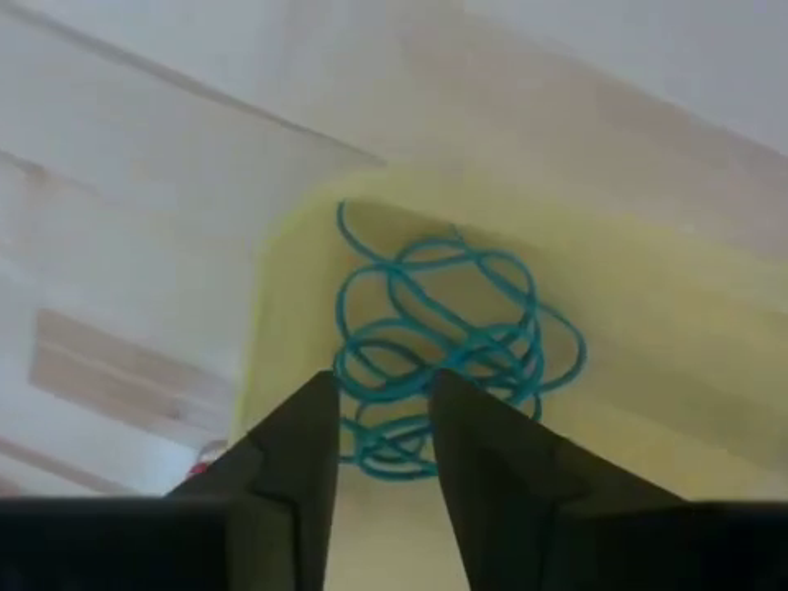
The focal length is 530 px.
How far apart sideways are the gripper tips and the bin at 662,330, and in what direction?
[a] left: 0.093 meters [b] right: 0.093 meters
[b]
